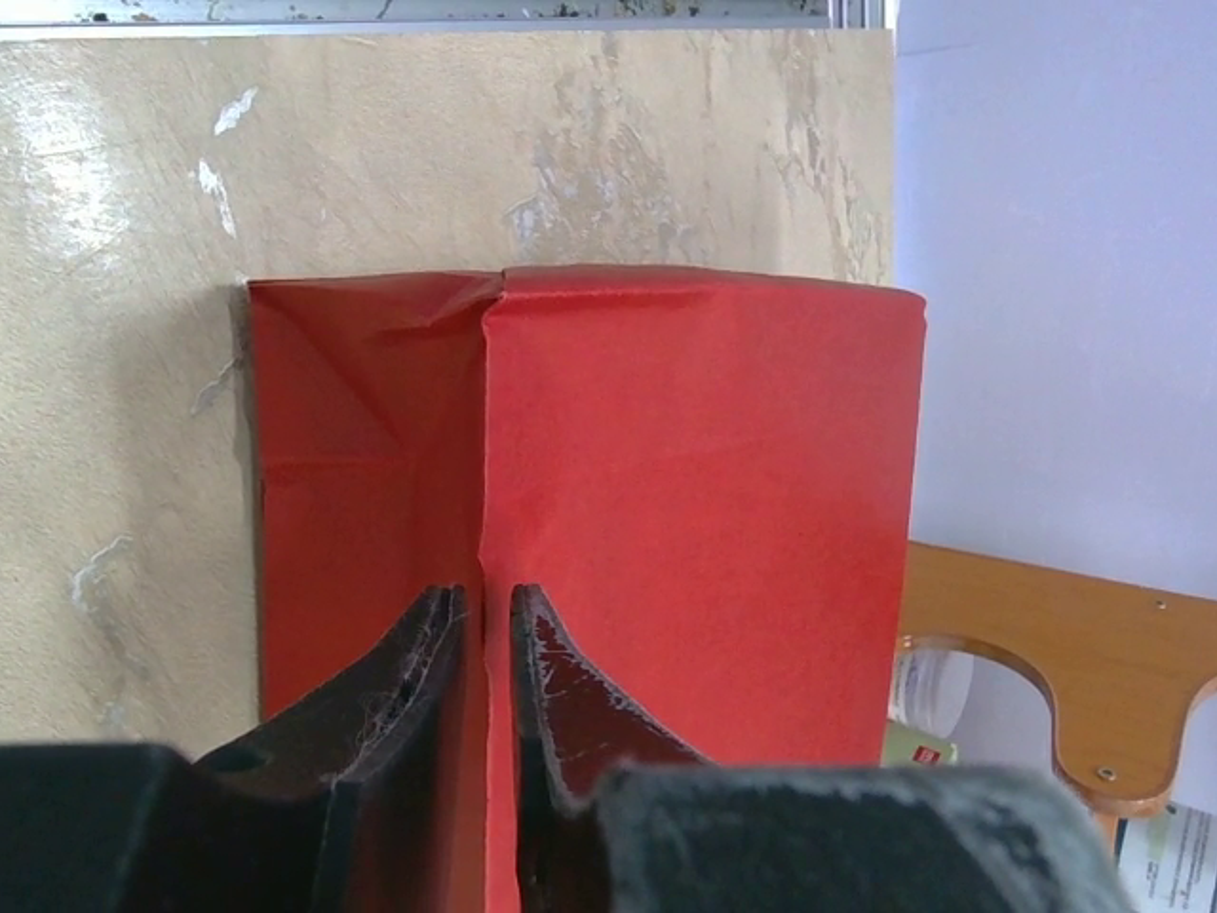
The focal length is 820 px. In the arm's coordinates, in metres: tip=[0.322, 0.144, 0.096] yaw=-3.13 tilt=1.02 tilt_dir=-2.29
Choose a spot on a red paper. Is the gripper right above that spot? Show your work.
Red paper: at (609, 432)
Spot straight below the gripper: (322, 546)
Error right in the image ≈ 0.037 m
Error up in the image ≈ 0.027 m
Image right, in the arm's axes = (cos(yaw), sin(yaw)) = (cos(-3.13), sin(-3.13)) = (-1.000, -0.012)
Image up, in the arm's axes = (-sin(yaw), cos(yaw)) = (0.012, -1.000)
Move = error right × image right + error up × image up = 0.037 × (-1.000, -0.012) + 0.027 × (0.012, -1.000) = (-0.037, -0.027) m
Goal = tip + move = (0.322, 0.144) + (-0.037, -0.027) = (0.285, 0.117) m
Length of the move = √((-0.037)² + (-0.027)²) = 0.046 m
Lined up (within 0.02 m)? 0.046 ≥ 0.02, so no
